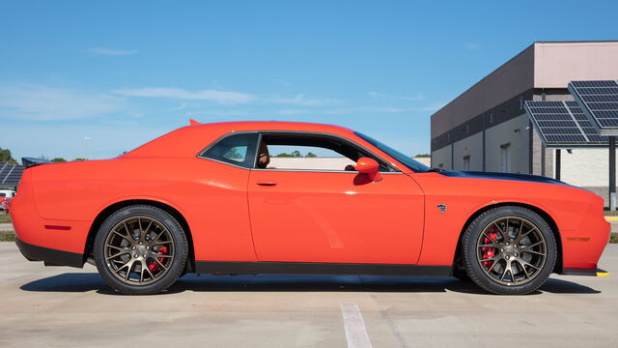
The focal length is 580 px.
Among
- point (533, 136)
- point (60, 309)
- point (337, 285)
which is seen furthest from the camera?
point (533, 136)

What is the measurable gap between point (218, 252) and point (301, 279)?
1.35 m

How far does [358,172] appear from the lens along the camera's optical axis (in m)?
5.04

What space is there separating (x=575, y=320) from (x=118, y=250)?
12.2ft

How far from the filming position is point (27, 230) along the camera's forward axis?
5.14m

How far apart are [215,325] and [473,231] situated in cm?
235

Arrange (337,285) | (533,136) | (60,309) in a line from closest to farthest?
(60,309) < (337,285) < (533,136)

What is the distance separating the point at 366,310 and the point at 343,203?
948 mm

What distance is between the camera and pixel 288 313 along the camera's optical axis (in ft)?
14.2

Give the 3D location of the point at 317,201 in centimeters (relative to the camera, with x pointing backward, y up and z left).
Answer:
(-491, -23, -7)

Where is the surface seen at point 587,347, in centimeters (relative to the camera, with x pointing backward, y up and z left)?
(-339, -102, -163)

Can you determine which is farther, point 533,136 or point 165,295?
point 533,136

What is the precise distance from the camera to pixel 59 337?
3627mm

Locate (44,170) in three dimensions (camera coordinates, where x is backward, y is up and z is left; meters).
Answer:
(-5.19, 0.03, 2.37)

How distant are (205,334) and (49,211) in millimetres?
2265

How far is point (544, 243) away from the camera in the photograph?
4.99 metres

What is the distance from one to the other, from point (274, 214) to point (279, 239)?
0.22 m

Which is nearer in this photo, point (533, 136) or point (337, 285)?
point (337, 285)

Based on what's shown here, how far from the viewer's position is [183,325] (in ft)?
13.0

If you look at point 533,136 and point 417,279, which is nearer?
point 417,279

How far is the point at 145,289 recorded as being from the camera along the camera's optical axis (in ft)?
16.5

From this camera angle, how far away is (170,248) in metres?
5.04

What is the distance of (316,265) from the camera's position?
495cm
